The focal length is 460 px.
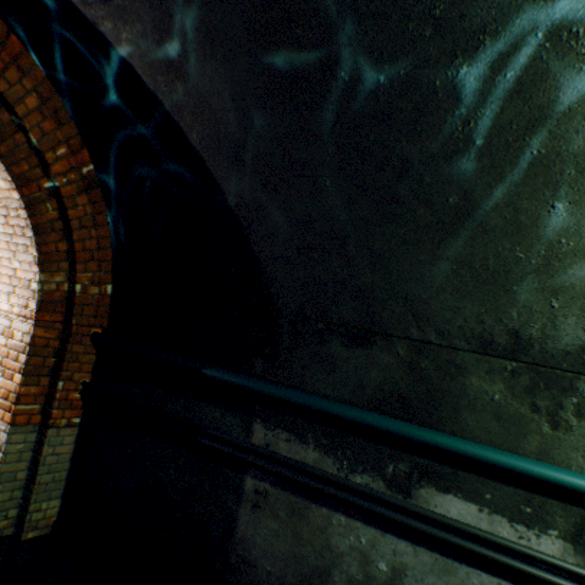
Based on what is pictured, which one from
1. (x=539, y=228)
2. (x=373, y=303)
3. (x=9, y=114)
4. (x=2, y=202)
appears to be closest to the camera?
(x=539, y=228)

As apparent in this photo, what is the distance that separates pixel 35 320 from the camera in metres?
4.09

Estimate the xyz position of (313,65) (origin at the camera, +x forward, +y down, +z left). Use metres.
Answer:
(2.77, -1.27, -0.11)

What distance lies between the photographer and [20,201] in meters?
3.89

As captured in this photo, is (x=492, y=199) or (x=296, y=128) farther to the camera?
(x=296, y=128)

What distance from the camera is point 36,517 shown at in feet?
13.7

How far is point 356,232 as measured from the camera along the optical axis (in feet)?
10.6

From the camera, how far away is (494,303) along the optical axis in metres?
2.92

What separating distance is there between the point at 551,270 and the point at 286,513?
2483mm

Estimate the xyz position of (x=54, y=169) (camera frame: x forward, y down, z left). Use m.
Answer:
(3.94, -1.03, 2.04)

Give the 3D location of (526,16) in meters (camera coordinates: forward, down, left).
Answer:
(2.20, -1.18, -1.01)

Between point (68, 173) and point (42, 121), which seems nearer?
point (42, 121)

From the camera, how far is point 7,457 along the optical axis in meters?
4.01

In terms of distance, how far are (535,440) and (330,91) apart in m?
2.42

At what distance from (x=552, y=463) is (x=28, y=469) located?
443 centimetres

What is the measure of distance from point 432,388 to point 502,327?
23.0 inches

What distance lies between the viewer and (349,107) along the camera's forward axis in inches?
112

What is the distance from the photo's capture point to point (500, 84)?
7.96ft

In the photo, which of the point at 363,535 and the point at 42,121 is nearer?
the point at 363,535

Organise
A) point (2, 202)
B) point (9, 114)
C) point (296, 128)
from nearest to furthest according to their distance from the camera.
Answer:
point (296, 128) < point (9, 114) < point (2, 202)

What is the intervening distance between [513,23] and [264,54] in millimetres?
1314

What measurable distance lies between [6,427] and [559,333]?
4507mm

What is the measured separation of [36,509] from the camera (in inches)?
164
